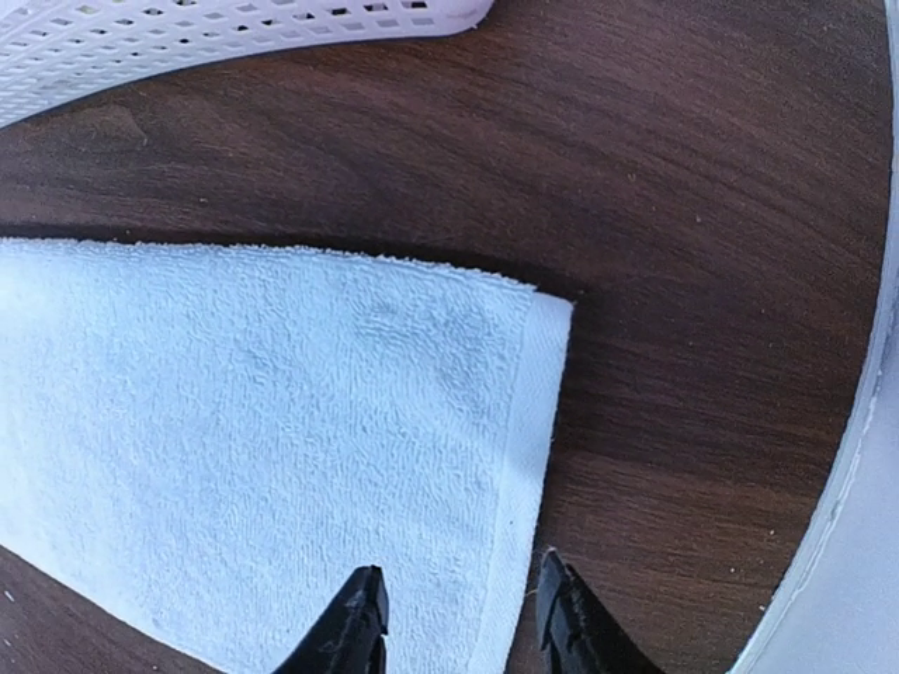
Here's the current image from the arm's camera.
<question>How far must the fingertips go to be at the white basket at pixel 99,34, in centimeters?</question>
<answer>The white basket at pixel 99,34 is 17.1 cm away.</answer>
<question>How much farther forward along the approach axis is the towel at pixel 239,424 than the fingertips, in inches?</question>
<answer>Estimated 2.4 in.</answer>
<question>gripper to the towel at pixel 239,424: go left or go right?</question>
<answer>Left.</answer>
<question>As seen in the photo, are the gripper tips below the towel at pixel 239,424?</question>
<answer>Yes.</answer>
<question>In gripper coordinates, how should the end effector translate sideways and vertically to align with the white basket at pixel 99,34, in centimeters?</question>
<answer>You'd move 10.1 cm left and 12.8 cm up.</answer>
